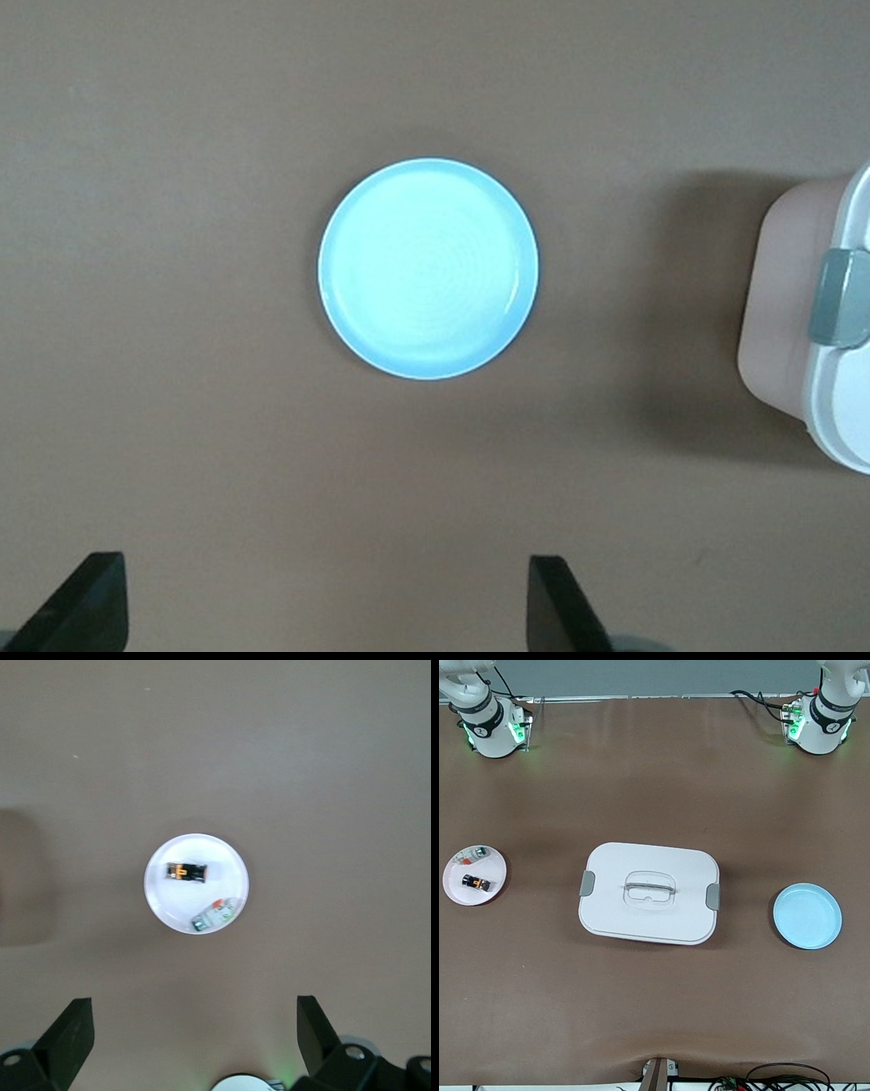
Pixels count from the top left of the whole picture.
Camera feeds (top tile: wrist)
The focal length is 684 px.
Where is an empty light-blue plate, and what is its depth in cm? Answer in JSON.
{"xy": [429, 269], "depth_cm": 59.0}
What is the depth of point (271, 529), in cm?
62.0
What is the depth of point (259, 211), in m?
0.583
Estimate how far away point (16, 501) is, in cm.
60.9
